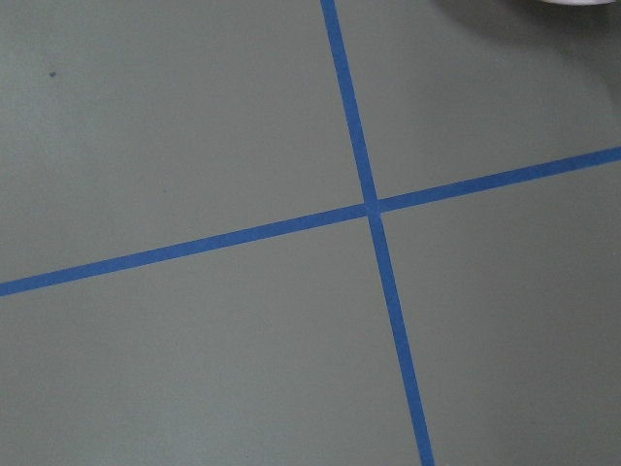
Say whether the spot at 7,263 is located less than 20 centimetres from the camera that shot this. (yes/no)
no
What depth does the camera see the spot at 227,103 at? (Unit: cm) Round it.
approximately 34 centimetres
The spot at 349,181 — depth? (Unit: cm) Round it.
approximately 34 centimetres
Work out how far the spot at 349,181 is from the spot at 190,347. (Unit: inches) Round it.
approximately 7 inches
